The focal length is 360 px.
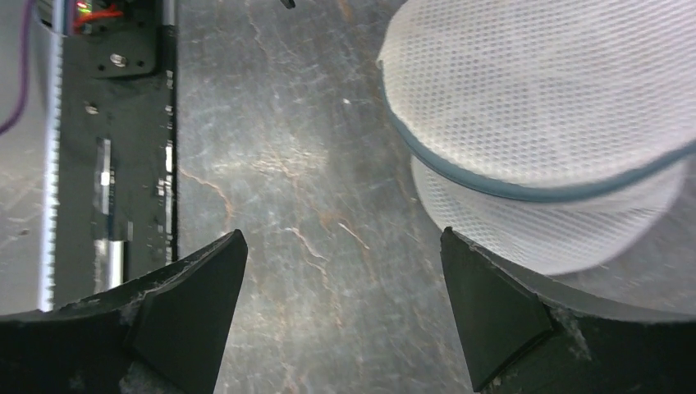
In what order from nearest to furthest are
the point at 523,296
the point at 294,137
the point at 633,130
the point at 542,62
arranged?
the point at 523,296, the point at 633,130, the point at 542,62, the point at 294,137

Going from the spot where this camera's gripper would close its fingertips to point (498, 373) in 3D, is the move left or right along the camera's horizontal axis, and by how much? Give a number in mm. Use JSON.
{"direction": "right", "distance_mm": 42}

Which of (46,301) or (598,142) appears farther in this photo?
(46,301)

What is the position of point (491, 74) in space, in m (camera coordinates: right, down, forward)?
(0.077, -0.066, 0.189)

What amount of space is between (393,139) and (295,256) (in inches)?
5.19

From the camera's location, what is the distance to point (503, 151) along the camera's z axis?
17.0 cm

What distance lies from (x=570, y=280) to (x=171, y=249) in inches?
13.37

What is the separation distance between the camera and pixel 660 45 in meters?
0.17

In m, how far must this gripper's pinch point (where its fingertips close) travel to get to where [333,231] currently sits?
0.16

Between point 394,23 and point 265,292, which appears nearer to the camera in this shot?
point 394,23

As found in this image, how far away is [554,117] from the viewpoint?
173 millimetres

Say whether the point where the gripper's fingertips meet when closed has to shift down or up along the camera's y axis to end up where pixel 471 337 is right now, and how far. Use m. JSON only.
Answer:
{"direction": "down", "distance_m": 0.028}

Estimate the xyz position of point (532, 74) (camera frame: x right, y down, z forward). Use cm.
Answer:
(9.7, -6.5, 18.4)

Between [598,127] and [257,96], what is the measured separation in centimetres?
26.5

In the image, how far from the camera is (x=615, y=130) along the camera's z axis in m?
0.17

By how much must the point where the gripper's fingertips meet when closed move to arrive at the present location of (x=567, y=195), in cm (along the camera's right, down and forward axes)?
(10.2, -1.8, 1.0)

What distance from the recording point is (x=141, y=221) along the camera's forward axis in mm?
325

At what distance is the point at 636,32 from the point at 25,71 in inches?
19.77

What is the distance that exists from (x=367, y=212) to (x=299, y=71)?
144 millimetres

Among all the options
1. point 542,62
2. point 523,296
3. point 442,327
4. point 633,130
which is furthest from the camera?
point 442,327

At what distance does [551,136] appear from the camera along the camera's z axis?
0.558 feet

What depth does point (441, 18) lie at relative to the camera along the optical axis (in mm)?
202

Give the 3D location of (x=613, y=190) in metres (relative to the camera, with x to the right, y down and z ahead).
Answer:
(0.123, -0.003, 0.162)

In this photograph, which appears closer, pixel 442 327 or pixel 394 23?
pixel 394 23

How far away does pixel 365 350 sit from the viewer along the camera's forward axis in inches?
11.50

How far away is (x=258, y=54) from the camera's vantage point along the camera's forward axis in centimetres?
33.2

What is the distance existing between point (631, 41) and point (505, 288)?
0.545ft
